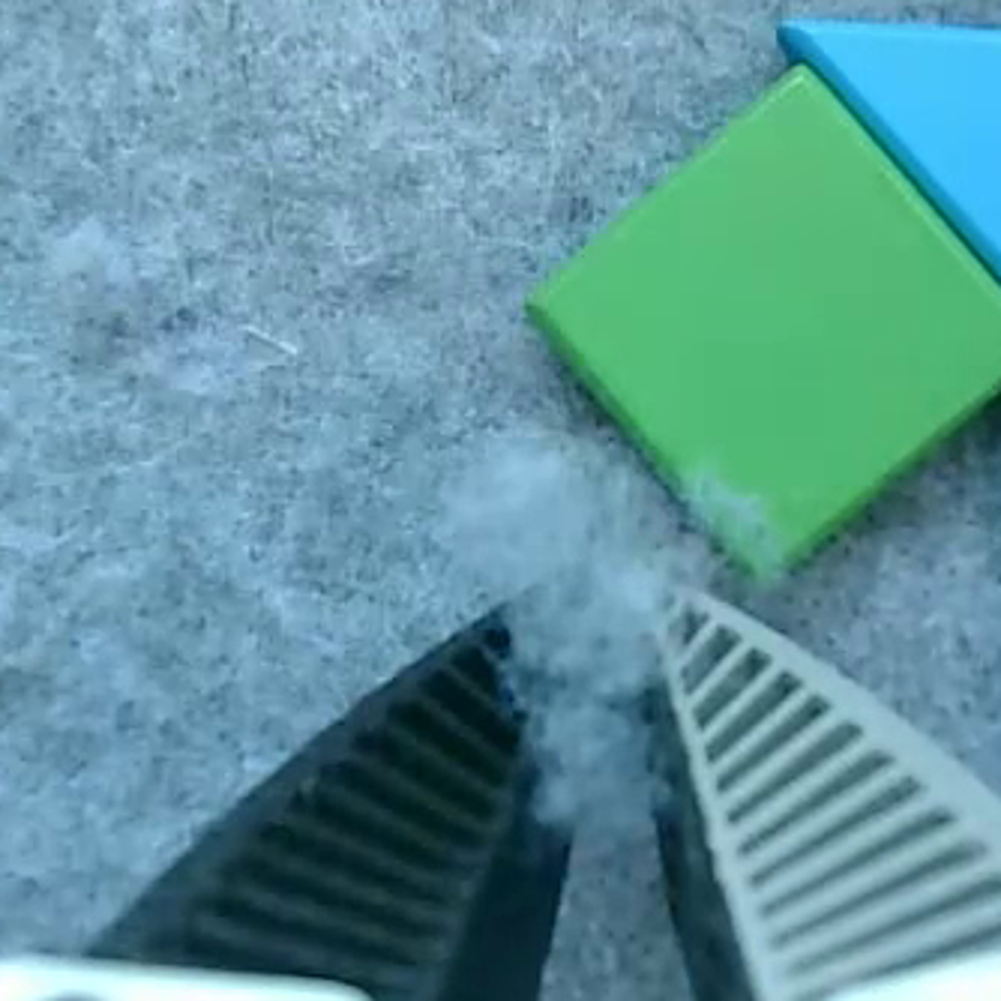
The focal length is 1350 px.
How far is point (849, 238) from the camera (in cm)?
12.1
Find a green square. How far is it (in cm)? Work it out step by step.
Position in the image: (783, 322)
Opposite edges: (643, 447), (928, 203)
Apparent size = √((928 - 643)² + (447 - 203)²) = 375 px
Actual size ≈ 3.4 cm
Depth = focal length × actual size / apparent size = 1350 × 3.4 / 375 = 12.2 cm
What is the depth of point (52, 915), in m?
0.13
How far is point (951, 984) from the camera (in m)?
0.07
